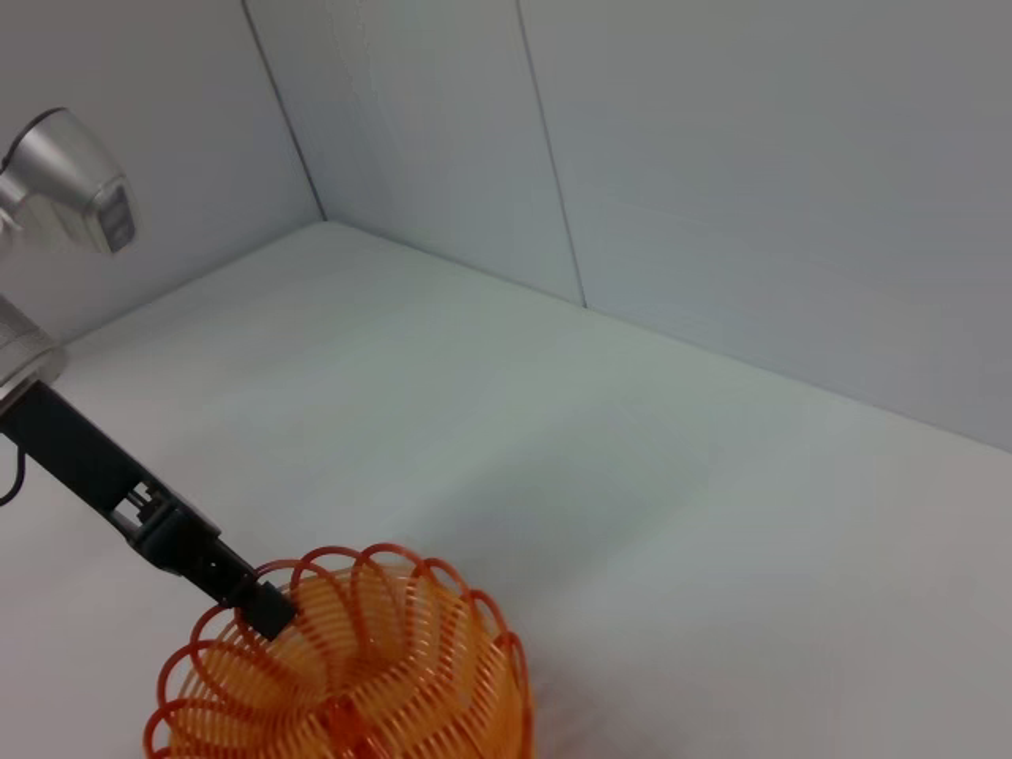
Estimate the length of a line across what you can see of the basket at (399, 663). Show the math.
Actual size ≈ 14.2 cm
Opposite edges: (177, 651), (522, 651)
Size in the image = 522 − 177 = 345 px
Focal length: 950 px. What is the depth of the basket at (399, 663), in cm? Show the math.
Distance = focal length × actual size / size in the image = 950 × 14.2 / 345 = 39.1 cm
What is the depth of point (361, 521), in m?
0.521
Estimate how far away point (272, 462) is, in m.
0.592
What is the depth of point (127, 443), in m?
0.657
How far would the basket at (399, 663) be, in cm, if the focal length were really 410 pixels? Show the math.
Distance = focal length × actual size / size in the image = 410 × 14.2 / 345 = 16.9 cm
